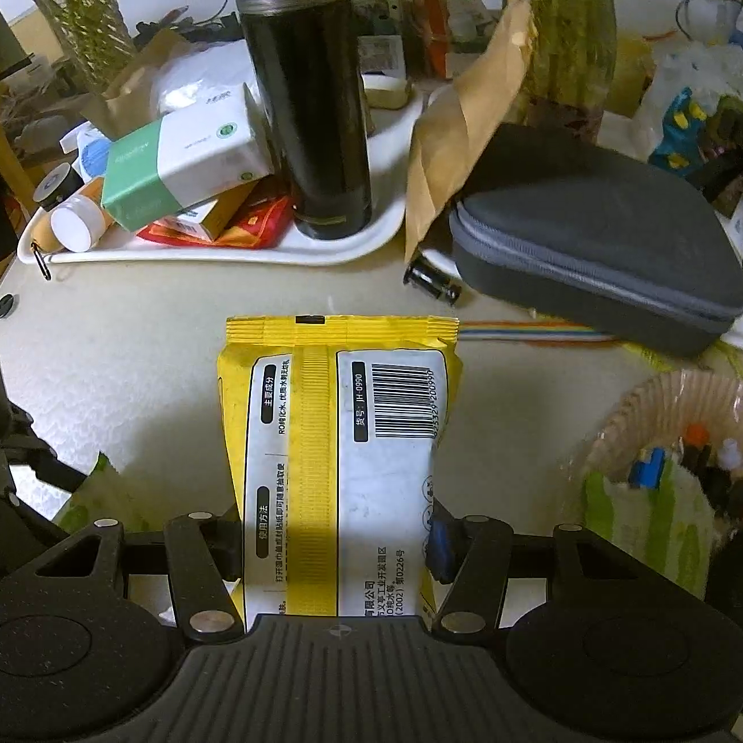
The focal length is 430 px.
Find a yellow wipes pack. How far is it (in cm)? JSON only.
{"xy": [334, 408], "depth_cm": 11.6}
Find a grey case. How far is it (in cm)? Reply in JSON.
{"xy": [575, 230], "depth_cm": 20.0}
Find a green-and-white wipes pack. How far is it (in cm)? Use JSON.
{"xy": [207, 148], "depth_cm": 25.3}
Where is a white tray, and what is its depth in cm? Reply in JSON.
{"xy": [388, 148], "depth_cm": 34.7}
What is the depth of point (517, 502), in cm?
22.8
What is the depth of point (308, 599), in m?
0.102
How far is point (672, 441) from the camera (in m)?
0.219
